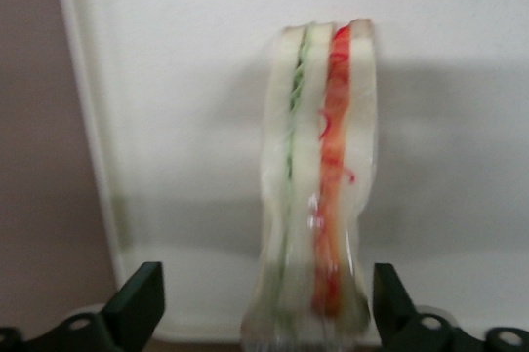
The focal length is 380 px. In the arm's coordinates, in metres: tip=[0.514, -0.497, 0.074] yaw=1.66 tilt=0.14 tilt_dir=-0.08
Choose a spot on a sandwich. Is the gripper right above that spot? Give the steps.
Sandwich: pixel (316, 183)
Where the gripper would land: (271, 269)
Gap right in the picture ≈ 0.019 m
Gap up in the picture ≈ 0.041 m
Picture right, in the arm's axes = (cos(yaw), sin(yaw)) = (cos(1.66), sin(1.66)) = (-0.089, 0.996)
Picture up, in the arm's axes = (-sin(yaw), cos(yaw)) = (-0.996, -0.089)
Move = gap right × picture right + gap up × picture up = 0.019 × (-0.089, 0.996) + 0.041 × (-0.996, -0.089) = (-0.043, 0.015) m
New position = tip + move = (0.514, -0.497) + (-0.043, 0.015) = (0.471, -0.482) m
Length of the move = √((-0.043)² + 0.015²) = 0.046 m
Lined up (within 0.02 m)? 0.046 ≥ 0.02, so no
